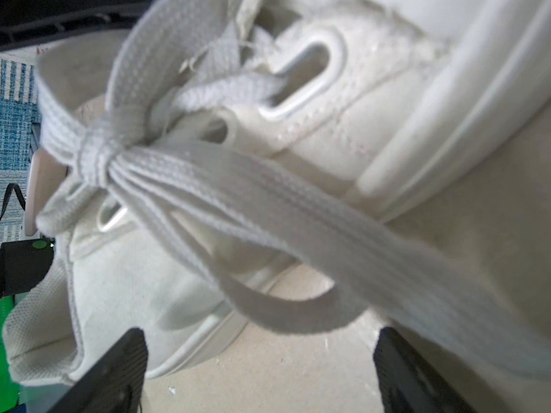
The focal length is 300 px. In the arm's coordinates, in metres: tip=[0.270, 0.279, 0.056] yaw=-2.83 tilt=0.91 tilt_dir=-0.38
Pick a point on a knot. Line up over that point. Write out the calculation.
Knot: pixel (115, 131)
Going straight down, the gripper lands at: (327, 312)
Gap right in the picture ≈ -0.008 m
Gap up in the picture ≈ 0.060 m
Picture right, in the arm's axes = (cos(yaw), sin(yaw)) = (cos(-2.83), sin(-2.83)) = (-0.952, -0.307)
Picture up, in the arm's axes = (-sin(yaw), cos(yaw)) = (0.307, -0.952)
Move = gap right × picture right + gap up × picture up = -0.008 × (-0.952, -0.307) + 0.060 × (0.307, -0.952) = (0.026, -0.055) m
New position = tip + move = (0.270, 0.279) + (0.026, -0.055) = (0.296, 0.224) m
Length of the move = √(0.026² + (-0.055)²) = 0.061 m
Lined up already (within 0.02 m)? 0.061 ≥ 0.02, so no
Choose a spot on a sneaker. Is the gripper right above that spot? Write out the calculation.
Sneaker: pixel (293, 116)
Going straight down, the gripper lands at: (327, 312)
Gap right in the picture ≈ 0.027 m (measured in the arm's xy plane; from this camera angle, the point appears left of the landing spot)
Gap up in the picture ≈ 0.062 m
Picture right, in the arm's axes = (cos(yaw), sin(yaw)) = (cos(-2.83), sin(-2.83)) = (-0.952, -0.307)
Picture up, in the arm's axes = (-sin(yaw), cos(yaw)) = (0.307, -0.952)
Move = gap right × picture right + gap up × picture up = 0.027 × (-0.952, -0.307) + 0.062 × (0.307, -0.952) = (-0.007, -0.067) m
New position = tip + move = (0.270, 0.279) + (-0.007, -0.067) = (0.263, 0.212) m
Length of the move = √((-0.007)² + (-0.067)²) = 0.067 m
Lined up (within 0.02 m)? 0.067 ≥ 0.02, so no
